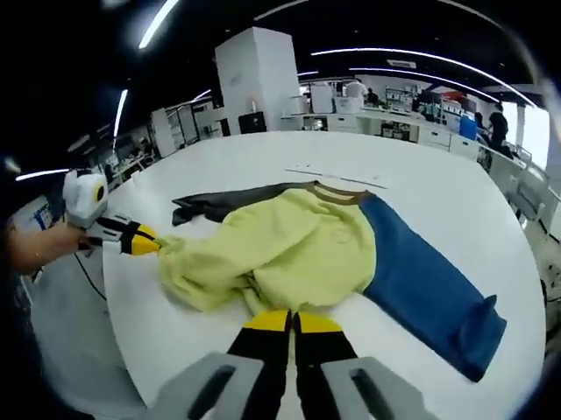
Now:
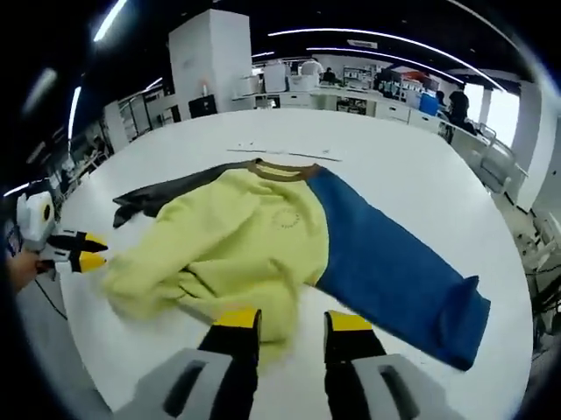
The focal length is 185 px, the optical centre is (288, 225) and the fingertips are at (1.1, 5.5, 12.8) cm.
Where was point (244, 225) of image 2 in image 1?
[305, 238]
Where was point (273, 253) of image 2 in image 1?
[329, 264]
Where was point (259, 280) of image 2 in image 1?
[314, 286]
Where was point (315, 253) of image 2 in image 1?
[364, 266]
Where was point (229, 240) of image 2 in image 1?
[291, 249]
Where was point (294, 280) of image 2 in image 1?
[344, 288]
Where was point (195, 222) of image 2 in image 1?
[260, 231]
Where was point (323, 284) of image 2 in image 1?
[368, 292]
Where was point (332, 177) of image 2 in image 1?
[381, 203]
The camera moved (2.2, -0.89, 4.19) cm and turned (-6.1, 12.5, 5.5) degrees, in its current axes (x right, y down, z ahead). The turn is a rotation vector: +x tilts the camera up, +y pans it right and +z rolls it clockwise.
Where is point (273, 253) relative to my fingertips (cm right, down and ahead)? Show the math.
In image 1: (329, 264)
Lens distortion: too large to triangulate
Estimated depth ≈ 19.9 cm
Right of the camera = (x − centre x) × depth / focal length = (273 − 288) × 19.9 / 185 = -1.6 cm
Down from the camera = (y − centre y) × depth / focal length = (253 − 225) × 19.9 / 185 = 3.0 cm
From the fingertips = (right, down, depth) − fingertips = (-1.6, 3.0, 19.9) − (1.1, 5.5, 12.8) = (-2.7, -2.5, 7.1) cm
If I closed now, would that point be between the fingertips? no
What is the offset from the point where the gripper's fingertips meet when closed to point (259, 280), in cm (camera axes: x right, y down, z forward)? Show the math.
In image 1: (314, 286)
Lens distortion: too large to triangulate
Estimated depth ≈ 15.9 cm
Right of the camera ≈ -2.7 cm
Down from the camera ≈ 4.9 cm
From the fingertips = (right, down, depth) − fingertips = (-2.7, 4.9, 15.9) − (1.1, 5.5, 12.8) = (-3.8, -0.6, 3.1) cm
If I closed now, would that point be between the fingertips? no
